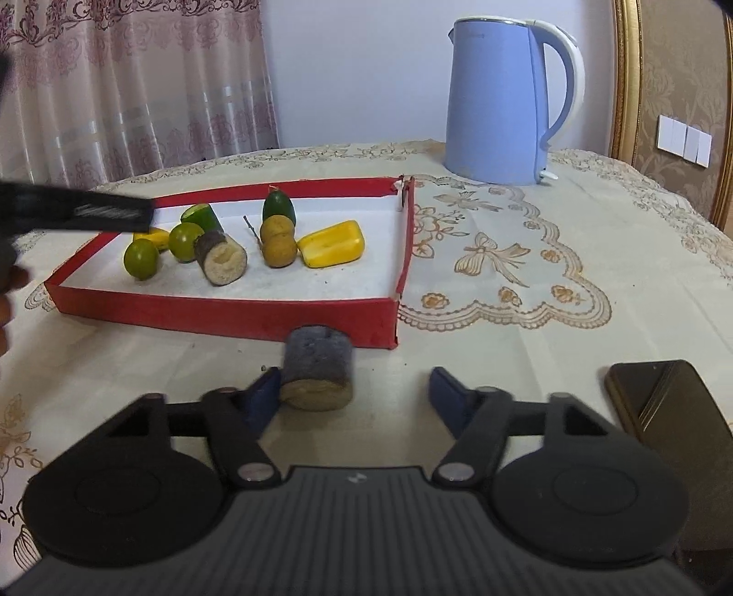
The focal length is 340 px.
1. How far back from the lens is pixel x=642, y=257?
Estimated at 24.7 cm.
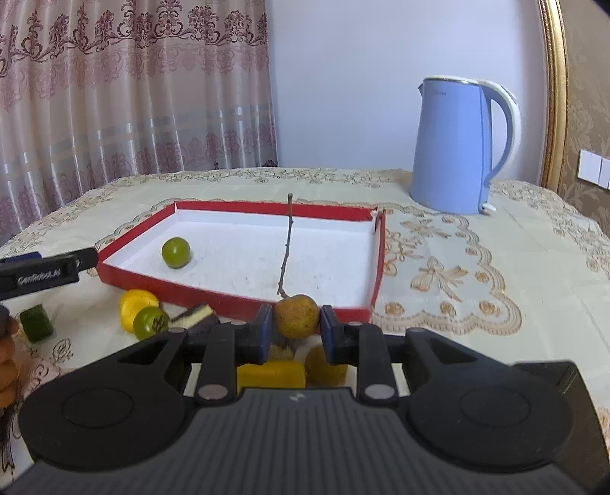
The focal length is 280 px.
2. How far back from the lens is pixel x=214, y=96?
Estimated at 113.9 cm.
